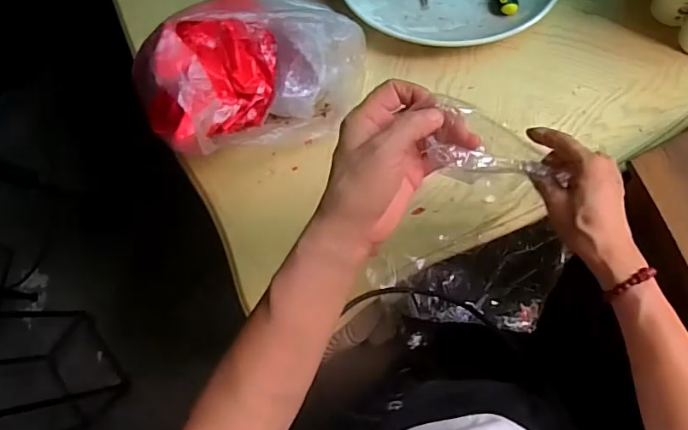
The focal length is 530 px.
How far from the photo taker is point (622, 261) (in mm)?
350

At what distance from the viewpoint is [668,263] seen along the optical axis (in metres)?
0.466

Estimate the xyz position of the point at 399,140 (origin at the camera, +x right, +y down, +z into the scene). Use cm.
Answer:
(3.4, -4.6, 32.3)

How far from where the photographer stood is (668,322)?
32.5 cm

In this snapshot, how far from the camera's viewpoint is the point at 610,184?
36.6cm

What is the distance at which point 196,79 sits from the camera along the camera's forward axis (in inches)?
17.91

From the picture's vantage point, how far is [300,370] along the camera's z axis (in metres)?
0.352

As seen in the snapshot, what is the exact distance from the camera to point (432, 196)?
620 millimetres

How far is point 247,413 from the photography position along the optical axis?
0.333 metres

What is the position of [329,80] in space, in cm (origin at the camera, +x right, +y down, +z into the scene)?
(-1.9, -16.5, 63.3)

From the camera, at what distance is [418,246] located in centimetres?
58.1
